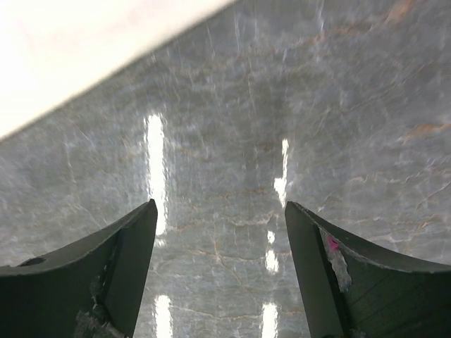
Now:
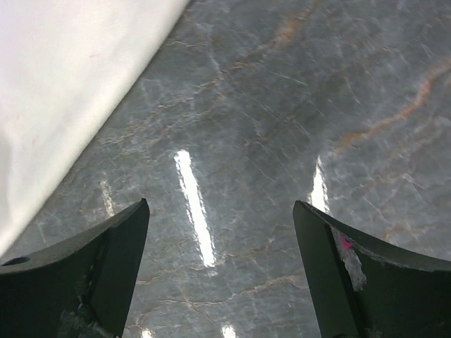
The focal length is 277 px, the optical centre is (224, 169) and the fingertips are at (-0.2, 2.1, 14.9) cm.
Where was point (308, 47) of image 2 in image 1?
[416, 31]
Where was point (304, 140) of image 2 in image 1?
[381, 120]
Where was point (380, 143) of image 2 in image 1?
[447, 139]
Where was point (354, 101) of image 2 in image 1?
[439, 95]
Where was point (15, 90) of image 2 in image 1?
out of view
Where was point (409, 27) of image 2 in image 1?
out of view
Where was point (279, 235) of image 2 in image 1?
[329, 205]
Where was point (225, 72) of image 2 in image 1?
[328, 34]
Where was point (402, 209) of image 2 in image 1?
[445, 203]
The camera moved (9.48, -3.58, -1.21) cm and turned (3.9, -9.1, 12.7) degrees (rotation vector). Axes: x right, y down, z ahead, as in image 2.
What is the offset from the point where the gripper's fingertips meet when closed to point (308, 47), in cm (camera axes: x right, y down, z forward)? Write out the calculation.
In image 1: (416, 31)
Lens distortion: small
Corrected for the turn = (416, 31) rotated by (-3.9, 9.1, -12.7) degrees = (442, -8)
Disparity in x = 442 - 308 = 134 px
Pixels from centre = 442 - 224 = 218 px
Depth = (focal length * move right - pixels from centre * move ahead) / disparity = (277 * 9.48 - 218 * (-1.21)) / 134 = (2625.96 - (-263.78)) / 134 = 2889.74 / 134 = 21.6 cm
Right of the camera = (x - centre x) * depth / focal length = (308 - 224) * 21.6 / 277 = 6.6 cm
Down from the camera = (y - centre y) * depth / focal length = (47 - 169) * 21.6 / 277 = -9.5 cm
Offset = (right, down, depth) - fingertips = (6.6, -9.5, 21.6) - (-0.2, 2.1, 14.9) = (6.8, -11.6, 6.7) cm
Would the fingertips close on that exact spot? no
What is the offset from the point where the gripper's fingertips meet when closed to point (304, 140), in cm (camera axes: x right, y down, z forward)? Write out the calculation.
In image 1: (381, 120)
Lens distortion: small
Corrected for the turn = (381, 120) rotated by (-3.9, 9.1, -12.7) degrees = (427, 94)
Disparity in x = 427 - 304 = 123 px
Pixels from centre = 427 - 224 = 203 px
Depth = (focal length * move right - pixels from centre * move ahead) / disparity = (277 * 9.48 - 203 * (-1.21)) / 123 = (2625.96 - (-245.63)) / 123 = 2871.59 / 123 = 23.3 cm
Right of the camera = (x - centre x) * depth / focal length = (304 - 224) * 23.3 / 277 = 6.7 cm
Down from the camera = (y - centre y) * depth / focal length = (140 - 169) * 23.3 / 277 = -2.4 cm
Offset = (right, down, depth) - fingertips = (6.7, -2.4, 23.3) - (-0.2, 2.1, 14.9) = (6.9, -4.5, 8.4) cm
Would the fingertips close on that exact spot? no
